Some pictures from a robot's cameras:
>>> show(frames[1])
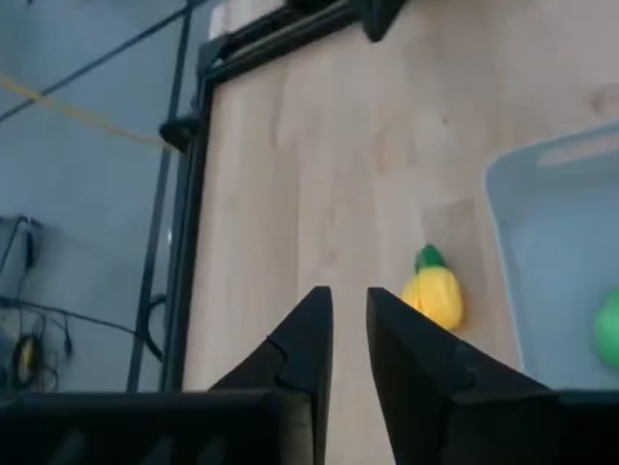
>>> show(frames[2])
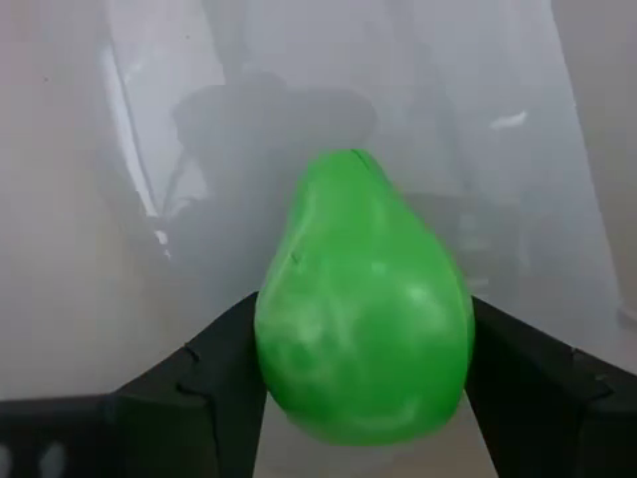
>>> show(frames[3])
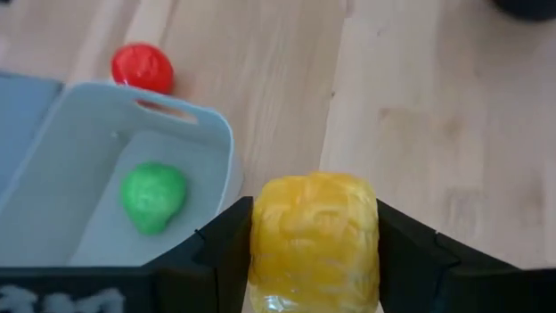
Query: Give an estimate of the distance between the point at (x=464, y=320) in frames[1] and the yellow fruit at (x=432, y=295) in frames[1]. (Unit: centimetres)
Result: My estimate is 4.8 centimetres.
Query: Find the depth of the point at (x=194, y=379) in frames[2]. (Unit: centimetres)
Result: 6.5 centimetres or so.
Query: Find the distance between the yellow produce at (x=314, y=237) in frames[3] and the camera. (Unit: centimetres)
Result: Its depth is about 7.8 centimetres.
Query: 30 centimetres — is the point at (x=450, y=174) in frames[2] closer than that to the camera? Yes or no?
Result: Yes
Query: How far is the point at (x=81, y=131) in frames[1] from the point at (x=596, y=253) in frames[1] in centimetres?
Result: That's roughly 299.0 centimetres.
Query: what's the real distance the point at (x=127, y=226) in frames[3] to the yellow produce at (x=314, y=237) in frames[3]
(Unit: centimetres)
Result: The distance is about 23.4 centimetres.
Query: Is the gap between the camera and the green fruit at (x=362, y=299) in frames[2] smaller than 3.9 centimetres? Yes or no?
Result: No
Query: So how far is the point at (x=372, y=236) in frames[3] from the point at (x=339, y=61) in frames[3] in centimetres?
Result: approx 24.2 centimetres
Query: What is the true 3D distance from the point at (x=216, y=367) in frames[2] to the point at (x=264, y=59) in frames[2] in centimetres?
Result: I get 7.5 centimetres.
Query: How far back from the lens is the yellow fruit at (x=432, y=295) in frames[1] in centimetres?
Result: Approximately 33.0 centimetres.
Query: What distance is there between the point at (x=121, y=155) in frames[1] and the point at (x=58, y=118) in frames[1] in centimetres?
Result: My estimate is 100.2 centimetres.
